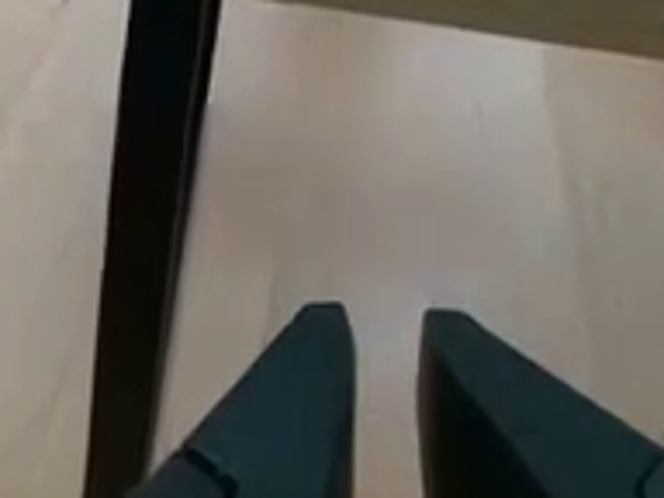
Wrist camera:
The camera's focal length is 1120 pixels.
Q1. Between pixel (126, 399) and pixel (437, 285), which is further from where the shot was taken?
A1. Pixel (437, 285)

Q2. Between pixel (648, 112) and pixel (119, 364), which is further from where the shot was taken?
A2. Pixel (648, 112)

Q3. Between pixel (420, 271) and pixel (465, 143), which is further from where the shot was taken?
A3. Pixel (465, 143)

Q4. Along the viewing direction, how far away is pixel (319, 171)? Measure in cm.
A4. About 36.4 cm

